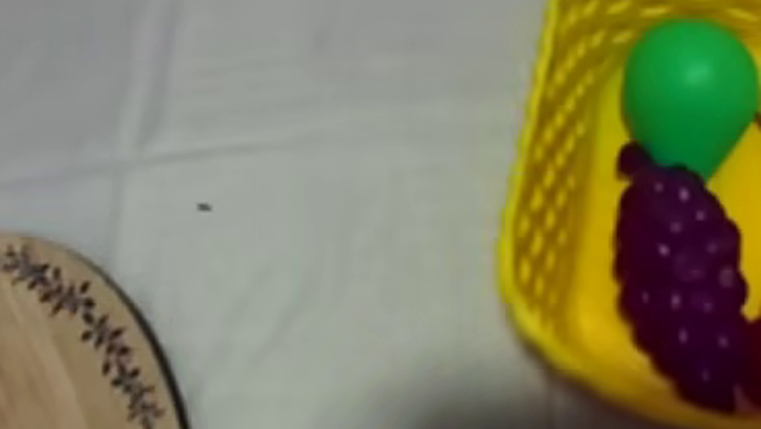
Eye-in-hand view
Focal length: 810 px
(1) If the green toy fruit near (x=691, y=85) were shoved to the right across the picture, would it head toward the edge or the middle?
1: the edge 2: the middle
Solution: 1
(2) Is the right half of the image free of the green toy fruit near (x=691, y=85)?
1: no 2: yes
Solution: 1
